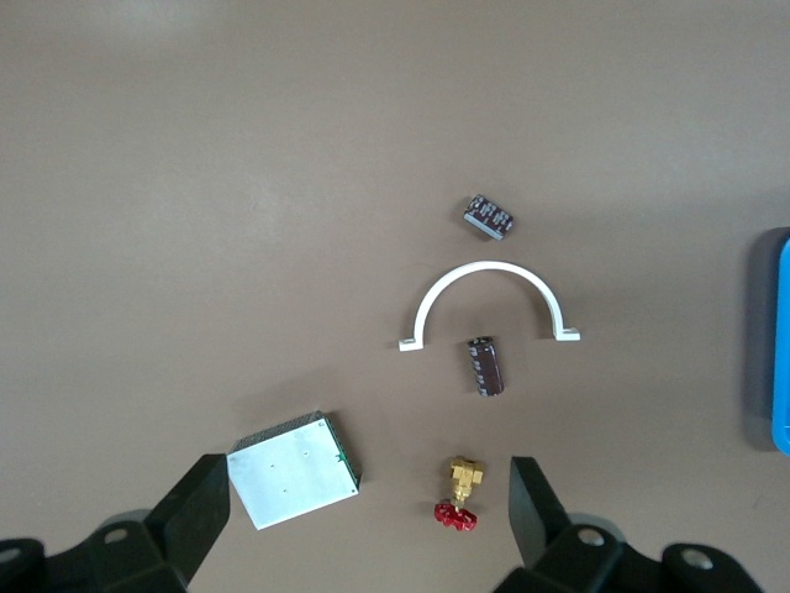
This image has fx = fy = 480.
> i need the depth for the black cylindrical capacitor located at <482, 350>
52.6 cm
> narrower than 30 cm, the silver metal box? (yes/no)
yes
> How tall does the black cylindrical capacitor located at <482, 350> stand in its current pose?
2.5 cm
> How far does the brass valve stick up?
2.5 cm
